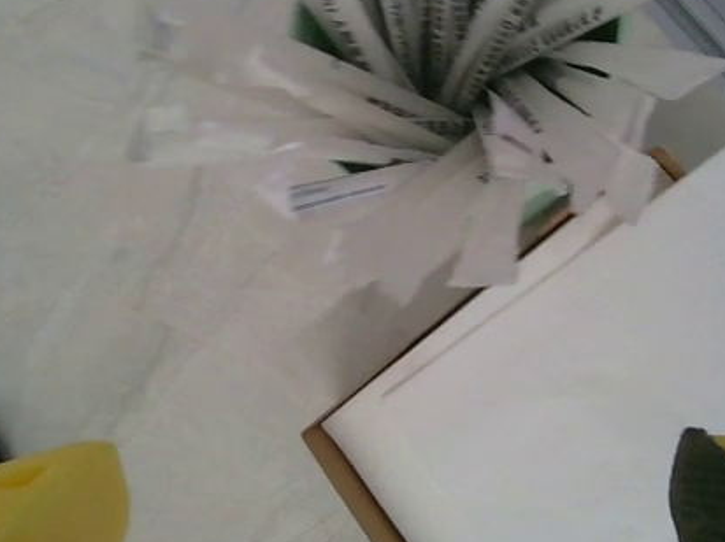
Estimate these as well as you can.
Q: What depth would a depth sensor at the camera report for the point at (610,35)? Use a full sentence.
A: Relative to the camera, the point at (610,35) sits at a depth of 7.5 inches.
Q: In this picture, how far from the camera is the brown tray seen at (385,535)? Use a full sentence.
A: The brown tray seen at (385,535) appears at a camera distance of 12.7 inches.
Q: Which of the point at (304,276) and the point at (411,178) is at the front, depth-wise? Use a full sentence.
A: Weighing the point at (304,276) against the point at (411,178) for camera distance, the nearer is the point at (411,178).
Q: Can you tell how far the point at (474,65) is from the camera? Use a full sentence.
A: The point at (474,65) appears at a camera distance of 9.0 inches.
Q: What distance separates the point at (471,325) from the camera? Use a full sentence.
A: The distance between the lens and the point at (471,325) is 12.6 inches.
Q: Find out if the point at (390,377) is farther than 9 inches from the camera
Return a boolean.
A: True
